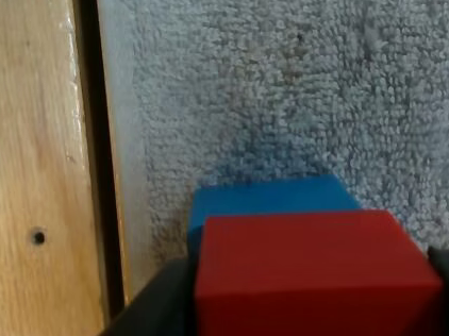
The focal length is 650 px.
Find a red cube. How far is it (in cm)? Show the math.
Position in the image: (313, 286)
Edges: (196, 286), (442, 286)
Size in the image = 442 − 196 = 246 px
Actual size ≈ 3.5 cm
Depth = focal length × actual size ÷ size in the image = 650 × 3.5 ÷ 246 = 9.2 cm
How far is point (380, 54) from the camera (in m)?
0.17
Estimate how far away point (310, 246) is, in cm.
10.3
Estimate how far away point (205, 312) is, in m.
0.09
